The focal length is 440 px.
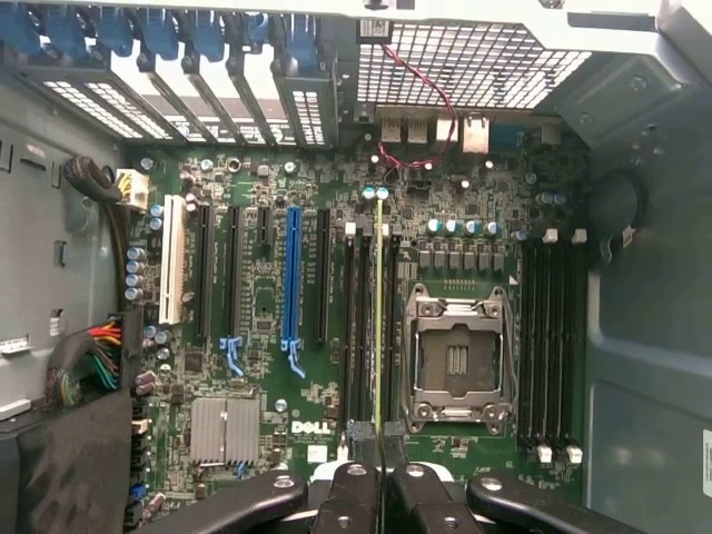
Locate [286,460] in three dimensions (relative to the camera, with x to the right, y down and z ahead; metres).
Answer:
(-0.047, 0.130, 0.302)

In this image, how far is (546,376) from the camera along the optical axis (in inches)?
12.00

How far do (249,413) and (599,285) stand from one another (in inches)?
10.09

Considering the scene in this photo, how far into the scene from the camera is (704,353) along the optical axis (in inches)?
8.26

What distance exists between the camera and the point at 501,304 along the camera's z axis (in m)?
0.30

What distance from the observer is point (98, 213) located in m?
0.28

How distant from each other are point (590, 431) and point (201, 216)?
0.30m

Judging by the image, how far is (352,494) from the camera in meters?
0.09

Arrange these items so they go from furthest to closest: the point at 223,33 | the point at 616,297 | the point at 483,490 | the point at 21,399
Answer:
1. the point at 616,297
2. the point at 21,399
3. the point at 223,33
4. the point at 483,490

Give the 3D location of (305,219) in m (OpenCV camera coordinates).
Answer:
(-0.035, -0.037, 0.307)

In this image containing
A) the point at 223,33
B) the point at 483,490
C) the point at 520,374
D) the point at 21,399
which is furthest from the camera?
the point at 520,374

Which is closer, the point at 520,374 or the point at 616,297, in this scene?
the point at 616,297

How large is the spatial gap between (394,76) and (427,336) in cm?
16.7

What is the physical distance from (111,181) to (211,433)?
0.18m

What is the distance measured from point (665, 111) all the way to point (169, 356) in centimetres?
32.2

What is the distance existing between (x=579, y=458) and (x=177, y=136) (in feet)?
1.12

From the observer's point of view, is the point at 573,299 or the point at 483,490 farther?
the point at 573,299

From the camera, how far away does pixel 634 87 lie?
0.20 metres

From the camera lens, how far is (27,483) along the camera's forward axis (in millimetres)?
188

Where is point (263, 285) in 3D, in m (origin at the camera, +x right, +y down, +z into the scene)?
(-0.064, 0.009, 0.305)

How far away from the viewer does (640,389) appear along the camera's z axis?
252 mm

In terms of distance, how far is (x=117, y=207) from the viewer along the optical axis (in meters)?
0.29

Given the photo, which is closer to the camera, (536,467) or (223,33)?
(223,33)
